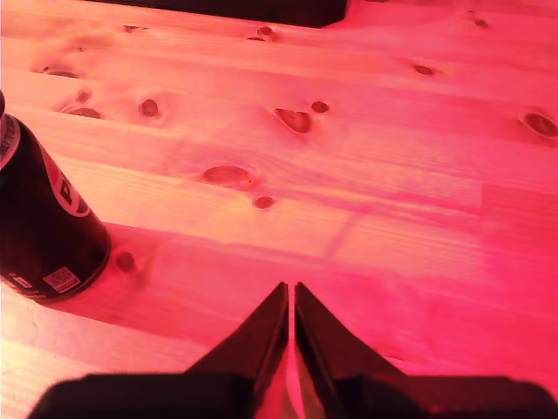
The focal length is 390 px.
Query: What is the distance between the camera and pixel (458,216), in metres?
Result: I'd say 0.275 m.
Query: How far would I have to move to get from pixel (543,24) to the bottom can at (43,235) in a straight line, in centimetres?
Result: About 47.9 cm apart.
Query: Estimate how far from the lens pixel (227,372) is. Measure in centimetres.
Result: I'd say 7.8 cm.
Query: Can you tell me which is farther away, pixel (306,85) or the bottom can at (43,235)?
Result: Pixel (306,85) is the more distant one.
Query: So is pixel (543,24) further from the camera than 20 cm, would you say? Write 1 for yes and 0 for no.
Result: 1
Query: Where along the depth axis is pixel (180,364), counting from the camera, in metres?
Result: Roughly 0.227 m.
